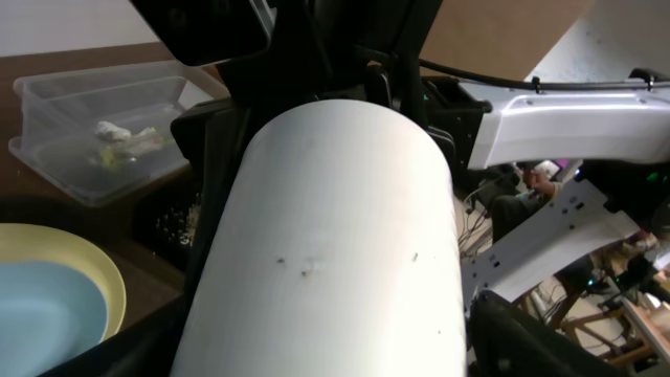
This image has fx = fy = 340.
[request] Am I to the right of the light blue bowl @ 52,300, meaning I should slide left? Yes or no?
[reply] yes
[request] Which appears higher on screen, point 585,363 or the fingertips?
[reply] the fingertips
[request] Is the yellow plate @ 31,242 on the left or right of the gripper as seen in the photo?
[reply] left
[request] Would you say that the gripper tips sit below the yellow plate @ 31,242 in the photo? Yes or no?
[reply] yes
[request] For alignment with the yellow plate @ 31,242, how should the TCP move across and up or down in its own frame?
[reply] 31.7 cm to the left; 13.1 cm down
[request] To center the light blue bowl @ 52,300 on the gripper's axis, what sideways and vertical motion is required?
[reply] 26.9 cm to the left; 16.2 cm down
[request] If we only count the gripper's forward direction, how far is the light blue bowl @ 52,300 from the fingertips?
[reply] 16.7 cm
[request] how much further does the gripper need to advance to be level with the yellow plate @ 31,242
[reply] 21.8 cm
